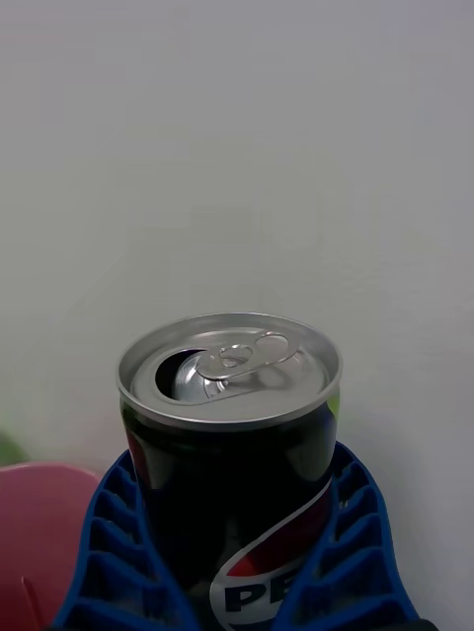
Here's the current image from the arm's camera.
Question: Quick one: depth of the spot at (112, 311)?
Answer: 25 centimetres.

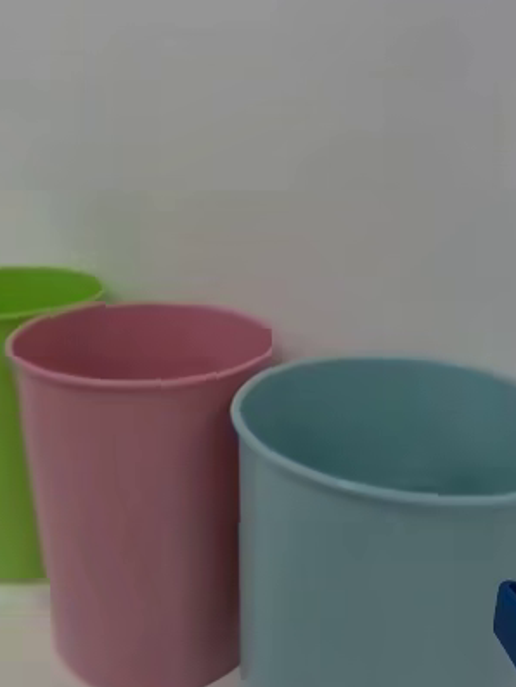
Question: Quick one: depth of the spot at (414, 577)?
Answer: 25 centimetres.

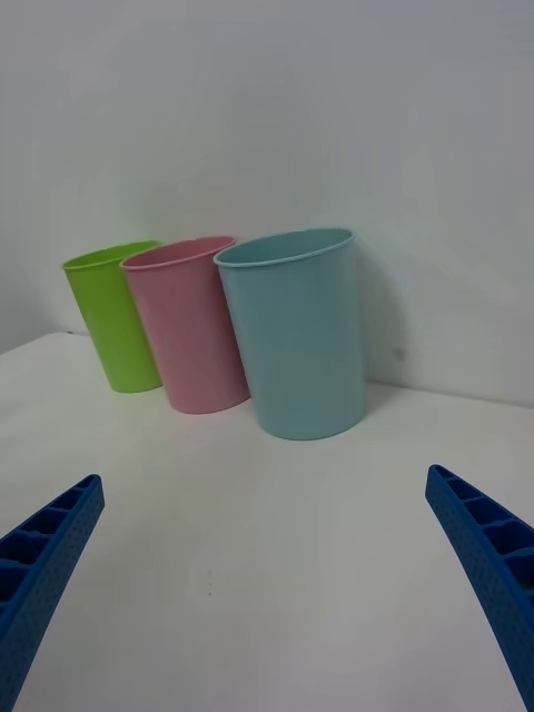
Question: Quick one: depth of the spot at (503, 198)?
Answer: 44 centimetres.

